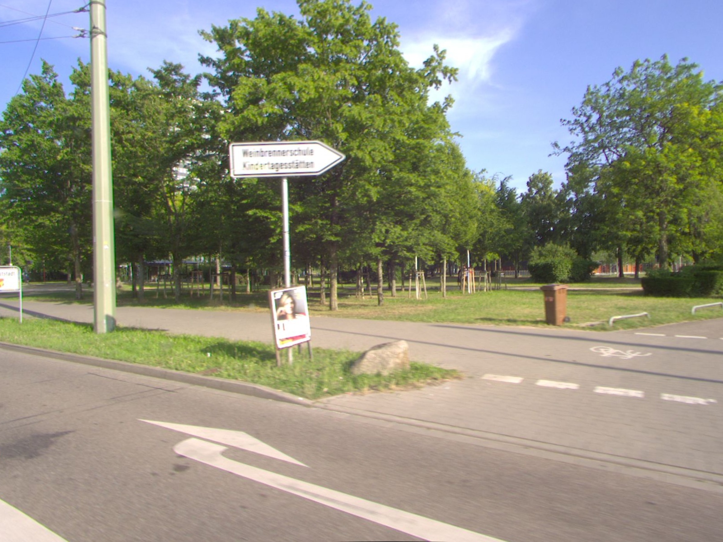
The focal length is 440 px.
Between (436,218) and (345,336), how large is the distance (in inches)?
223

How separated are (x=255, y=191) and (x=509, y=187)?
19.1 meters

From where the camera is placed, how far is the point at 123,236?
2123 centimetres

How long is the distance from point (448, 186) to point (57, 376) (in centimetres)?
1008

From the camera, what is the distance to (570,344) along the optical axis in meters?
7.86

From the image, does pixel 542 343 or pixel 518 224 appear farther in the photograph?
pixel 518 224

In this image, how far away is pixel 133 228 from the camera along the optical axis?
2194 cm

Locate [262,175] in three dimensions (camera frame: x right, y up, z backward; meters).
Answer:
(-1.51, 1.41, -6.95)

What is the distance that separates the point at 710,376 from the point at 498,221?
24.9 meters

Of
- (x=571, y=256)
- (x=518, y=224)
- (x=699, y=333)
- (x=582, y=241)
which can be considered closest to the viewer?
(x=699, y=333)

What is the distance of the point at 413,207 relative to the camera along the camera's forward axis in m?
15.7

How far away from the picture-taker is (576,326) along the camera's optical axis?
9.66 metres

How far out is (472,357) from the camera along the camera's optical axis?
722cm

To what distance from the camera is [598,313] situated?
1259 cm

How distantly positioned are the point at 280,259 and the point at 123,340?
277 inches

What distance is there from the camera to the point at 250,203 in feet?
47.6

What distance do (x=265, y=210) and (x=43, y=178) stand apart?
49.5 feet

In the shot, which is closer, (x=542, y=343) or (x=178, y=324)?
(x=542, y=343)

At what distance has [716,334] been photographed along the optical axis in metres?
8.51

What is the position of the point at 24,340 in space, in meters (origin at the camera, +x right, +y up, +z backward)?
(-7.68, -1.54, -10.63)

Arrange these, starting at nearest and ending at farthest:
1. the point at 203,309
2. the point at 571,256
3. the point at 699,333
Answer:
the point at 699,333
the point at 203,309
the point at 571,256

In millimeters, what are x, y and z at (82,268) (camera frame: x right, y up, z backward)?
(-15356, 155, -25519)
